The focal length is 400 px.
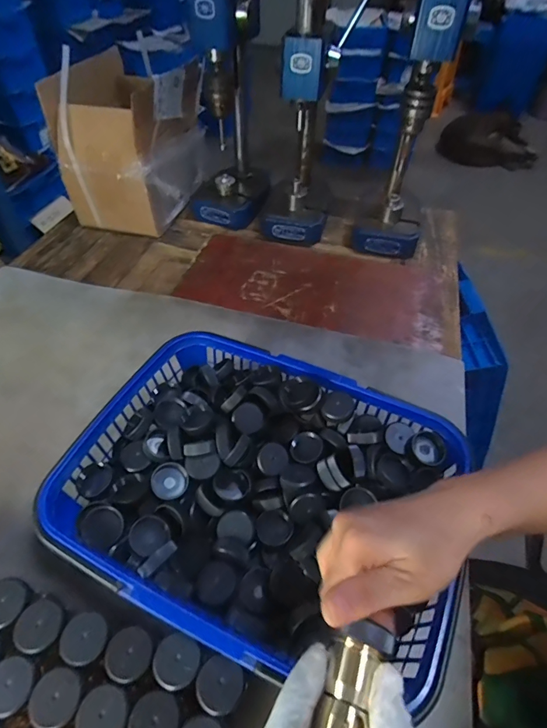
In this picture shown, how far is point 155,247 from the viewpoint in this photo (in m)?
0.762

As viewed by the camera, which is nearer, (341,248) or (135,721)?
(135,721)

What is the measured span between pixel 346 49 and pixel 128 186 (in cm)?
162.9

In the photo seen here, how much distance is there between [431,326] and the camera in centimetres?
61.8

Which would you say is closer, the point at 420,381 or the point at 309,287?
the point at 420,381

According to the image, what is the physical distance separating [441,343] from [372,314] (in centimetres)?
11.4

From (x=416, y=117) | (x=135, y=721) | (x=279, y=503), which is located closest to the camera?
(x=135, y=721)

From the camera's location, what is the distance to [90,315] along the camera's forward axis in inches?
23.90

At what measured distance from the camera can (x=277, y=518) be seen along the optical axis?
382 millimetres

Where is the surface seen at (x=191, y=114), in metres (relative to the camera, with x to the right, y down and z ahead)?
(-0.164, -0.501, 0.799)

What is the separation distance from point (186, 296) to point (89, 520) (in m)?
0.399

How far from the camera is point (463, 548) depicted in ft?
0.816

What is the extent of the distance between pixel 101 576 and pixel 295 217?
26.23 inches

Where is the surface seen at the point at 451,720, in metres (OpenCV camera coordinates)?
(0.148, 0.297, 0.332)

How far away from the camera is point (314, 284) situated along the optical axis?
0.681 m

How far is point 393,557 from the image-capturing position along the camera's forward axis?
0.763 ft

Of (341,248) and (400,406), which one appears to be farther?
(341,248)

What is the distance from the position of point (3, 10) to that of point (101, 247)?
111.6 cm

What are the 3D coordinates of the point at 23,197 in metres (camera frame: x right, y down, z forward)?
(-0.861, -0.576, 1.373)

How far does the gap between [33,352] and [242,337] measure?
28.8 centimetres

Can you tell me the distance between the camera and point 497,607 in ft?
1.363

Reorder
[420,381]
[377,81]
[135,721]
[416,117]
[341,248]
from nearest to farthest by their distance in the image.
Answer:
1. [135,721]
2. [420,381]
3. [416,117]
4. [341,248]
5. [377,81]

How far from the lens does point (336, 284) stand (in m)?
0.676
